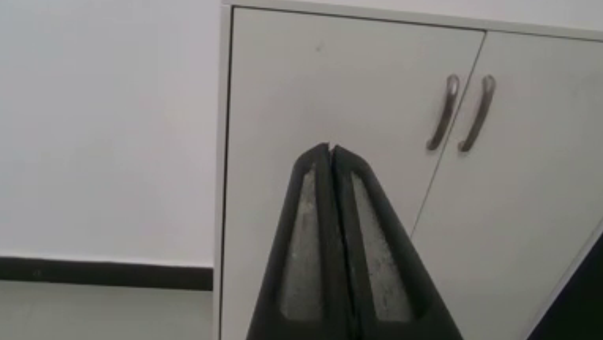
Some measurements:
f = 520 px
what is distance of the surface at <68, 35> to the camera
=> 28.9 inches.
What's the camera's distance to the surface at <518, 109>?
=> 21.1 inches.
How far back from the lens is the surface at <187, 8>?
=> 28.3 inches.
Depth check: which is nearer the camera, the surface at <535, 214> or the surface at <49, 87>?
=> The surface at <535, 214>.
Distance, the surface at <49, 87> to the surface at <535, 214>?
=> 28.0 inches.
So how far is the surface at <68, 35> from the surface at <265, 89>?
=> 15.8 inches.
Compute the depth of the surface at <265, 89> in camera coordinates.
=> 19.4 inches.
